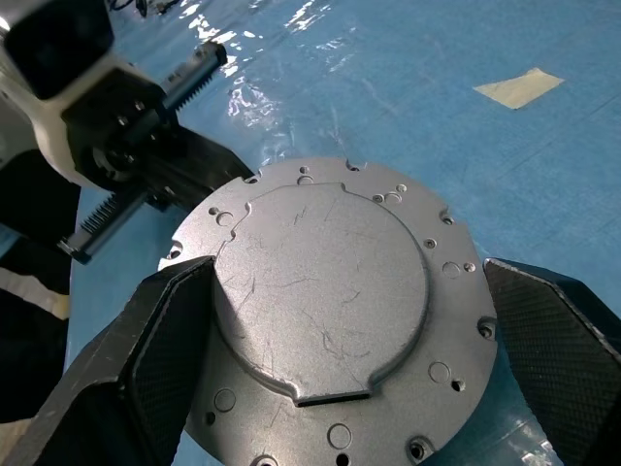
Prompt: Can you tell if the lid seen at column 320, row 282 is more than 4 cm away from the camera?
Response: Yes.

Prompt: Tell me the distance from the viewpoint to the surface at column 266, row 182. Reply in plain English.
Response: The surface at column 266, row 182 sits 11.9 cm from the camera.

Prompt: What is the depth value of the surface at column 344, row 58? Reply in plain English.
Response: The estimated depth of the surface at column 344, row 58 from the camera is 25.3 cm.

Prompt: How long would a straight line from the lid seen at column 320, row 282 to the surface at column 128, row 315 be? Reply in plain English.
Response: Straight-line distance, the lid seen at column 320, row 282 to the surface at column 128, row 315: 4.2 cm.

Prompt: Compared with the surface at column 168, row 95, is the surface at column 285, row 424 closer to the camera?
Response: Yes.

Prompt: Quick one: depth of the surface at column 128, row 315? Reply in plain English.
Response: From the look of it, the surface at column 128, row 315 is 6.9 cm from the camera.

